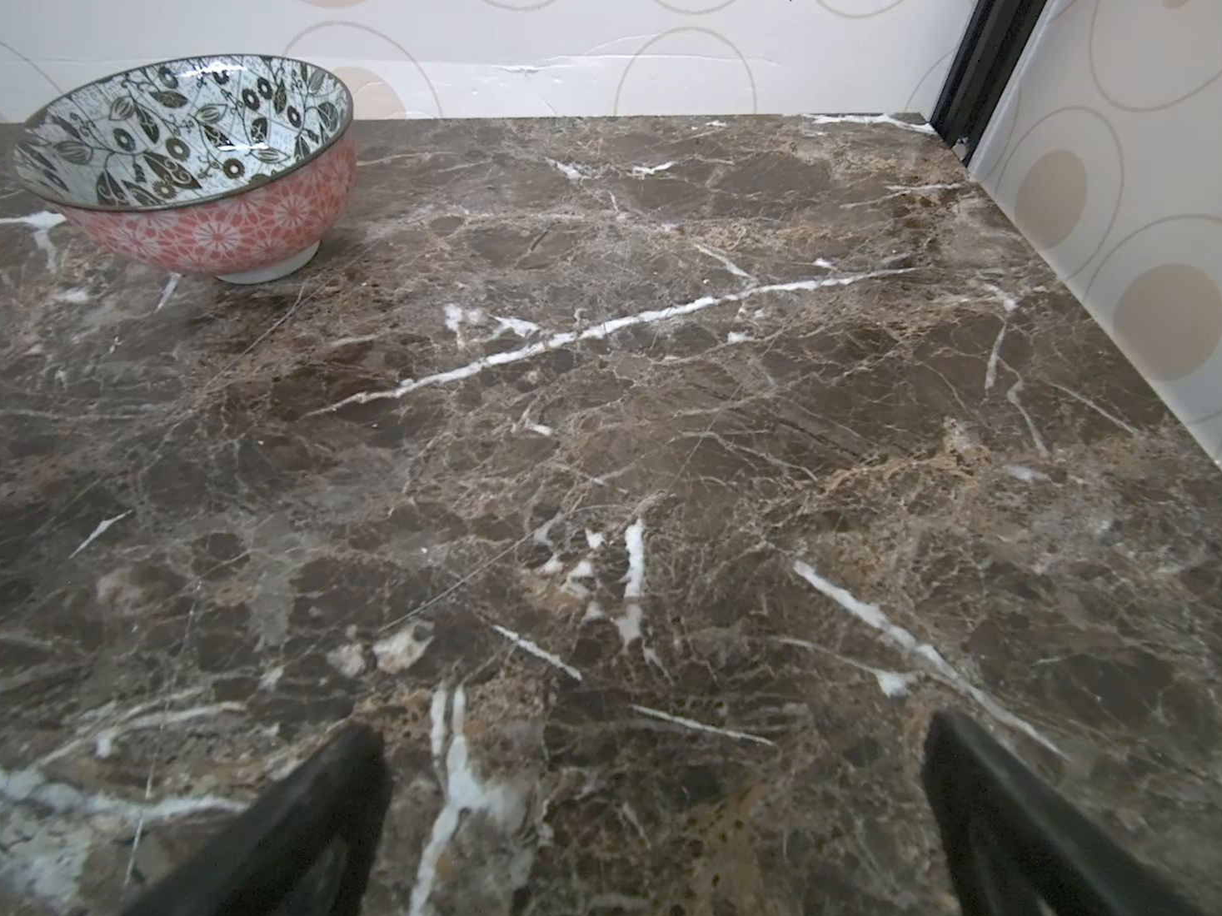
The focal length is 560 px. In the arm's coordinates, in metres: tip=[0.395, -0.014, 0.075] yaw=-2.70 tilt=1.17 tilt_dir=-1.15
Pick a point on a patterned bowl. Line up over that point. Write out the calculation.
Patterned bowl: pixel (187, 149)
Going straight down, the gripper lands at: (647, 813)
Gap right in the picture ≈ -0.220 m
Gap up in the picture ≈ 0.237 m
Picture right, in the arm's axes = (cos(yaw), sin(yaw)) = (cos(-2.70), sin(-2.70)) = (-0.904, -0.427)
Picture up, in the arm's axes = (-sin(yaw), cos(yaw)) = (0.427, -0.904)
Move = gap right · picture right + gap up · picture up = -0.220 · (-0.904, -0.427) + 0.237 · (0.427, -0.904) = (0.300, -0.120) m
Target = tip + move = (0.395, -0.014) + (0.300, -0.120) = (0.695, -0.134) m
Length of the move = √(0.300² + (-0.120)²) = 0.323 m
Lined up before the move (within 0.02 m)? 0.323 ≥ 0.02, so no
